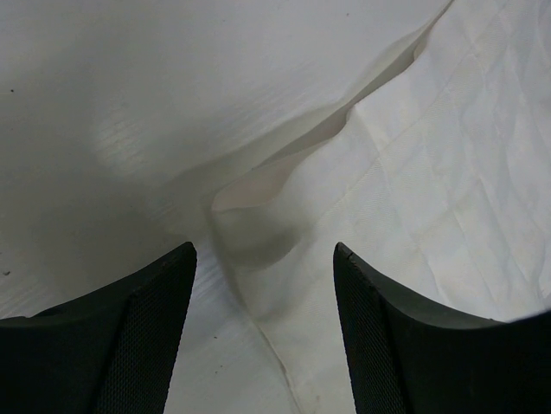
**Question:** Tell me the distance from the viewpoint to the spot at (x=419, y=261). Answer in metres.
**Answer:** 0.250

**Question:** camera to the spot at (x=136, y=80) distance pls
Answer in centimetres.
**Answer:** 12.7

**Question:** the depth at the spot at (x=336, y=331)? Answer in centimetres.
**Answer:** 21.9

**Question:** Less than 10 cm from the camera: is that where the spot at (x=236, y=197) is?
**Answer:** Nope

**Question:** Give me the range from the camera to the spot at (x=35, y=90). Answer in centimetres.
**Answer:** 11.2

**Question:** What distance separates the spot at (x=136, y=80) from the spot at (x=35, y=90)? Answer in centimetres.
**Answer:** 3.3

